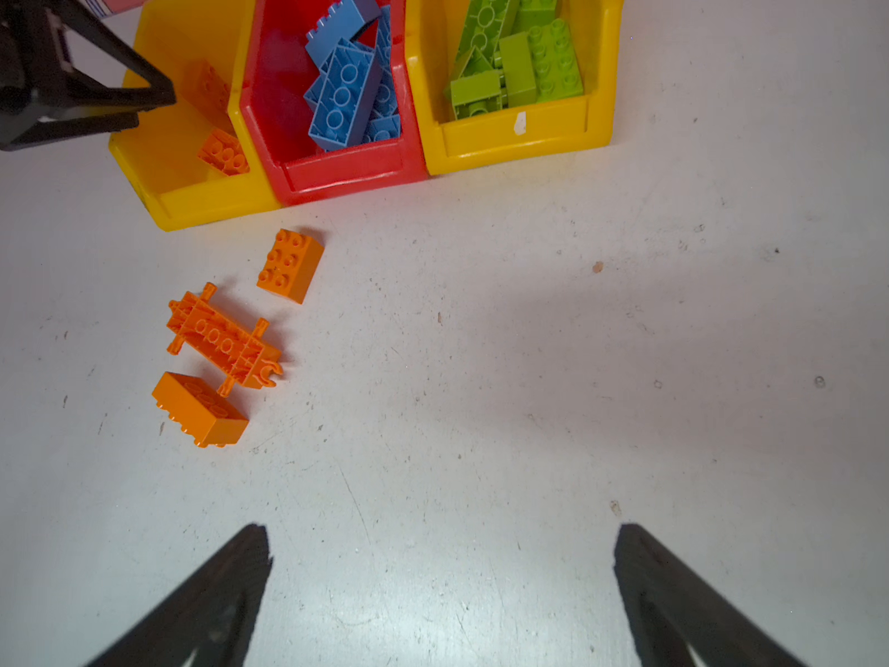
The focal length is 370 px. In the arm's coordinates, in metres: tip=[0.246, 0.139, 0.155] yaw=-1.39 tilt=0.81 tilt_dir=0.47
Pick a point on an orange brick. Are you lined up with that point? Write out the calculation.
Orange brick: at (289, 265)
Where the gripper would land if lowered straight down: (499, 492)
Error right in the picture: about -0.148 m
Error up in the picture: about 0.151 m
Picture right, in the arm's axes = (cos(yaw), sin(yaw)) = (cos(-1.39), sin(-1.39)) = (0.180, -0.984)
Picture up, in the arm's axes = (-sin(yaw), cos(yaw)) = (0.984, 0.180)
Move = error right * picture right + error up * picture up = -0.148 * (0.180, -0.984) + 0.151 * (0.984, 0.180) = (0.122, 0.173) m
Target = tip + move = (0.246, 0.139) + (0.122, 0.173) = (0.368, 0.312) m
Length of the move = sqrt(0.122^2 + 0.173^2) = 0.212 m
Lined up (within 0.02 m)? 0.212 >= 0.02, so no
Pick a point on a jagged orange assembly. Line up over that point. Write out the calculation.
Jagged orange assembly: at (223, 338)
Where the gripper would land if lowered straight down: (499, 492)
Error right in the picture: about -0.200 m
Error up in the picture: about 0.101 m
Picture right, in the arm's axes = (cos(yaw), sin(yaw)) = (cos(-1.39), sin(-1.39)) = (0.180, -0.984)
Picture up, in the arm's axes = (-sin(yaw), cos(yaw)) = (0.984, 0.180)
Move = error right * picture right + error up * picture up = -0.200 * (0.180, -0.984) + 0.101 * (0.984, 0.180) = (0.063, 0.215) m
Target = tip + move = (0.246, 0.139) + (0.063, 0.215) = (0.309, 0.354) m
Length of the move = sqrt(0.063^2 + 0.215^2) = 0.224 m
Lined up to begin with (within 0.02 m)? 0.224 >= 0.02, so no
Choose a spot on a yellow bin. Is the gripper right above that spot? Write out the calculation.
Yellow bin: at (520, 145)
Where the gripper would land if lowered straight down: (499, 492)
Error right in the picture: about 0.029 m
Error up in the picture: about 0.201 m
Picture right, in the arm's axes = (cos(yaw), sin(yaw)) = (cos(-1.39), sin(-1.39)) = (0.180, -0.984)
Picture up, in the arm's axes = (-sin(yaw), cos(yaw)) = (0.984, 0.180)
Move = error right * picture right + error up * picture up = 0.029 * (0.180, -0.984) + 0.201 * (0.984, 0.180) = (0.203, 0.008) m
Target = tip + move = (0.246, 0.139) + (0.203, 0.008) = (0.449, 0.147) m
Length of the move = sqrt(0.203^2 + 0.008^2) = 0.203 m
Lined up (within 0.02 m)? 0.203 >= 0.02, so no
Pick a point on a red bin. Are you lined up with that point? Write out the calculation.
Red bin: at (346, 173)
Where the gripper would land if lowered straight down: (499, 492)
Error right in the picture: about -0.094 m
Error up in the picture: about 0.203 m
Picture right, in the arm's axes = (cos(yaw), sin(yaw)) = (cos(-1.39), sin(-1.39)) = (0.180, -0.984)
Picture up, in the arm's axes = (-sin(yaw), cos(yaw)) = (0.984, 0.180)
Move = error right * picture right + error up * picture up = -0.094 * (0.180, -0.984) + 0.203 * (0.984, 0.180) = (0.183, 0.129) m
Target = tip + move = (0.246, 0.139) + (0.183, 0.129) = (0.429, 0.268) m
Length of the move = sqrt(0.183^2 + 0.129^2) = 0.224 m
Lined up (within 0.02 m)? 0.224 >= 0.02, so no
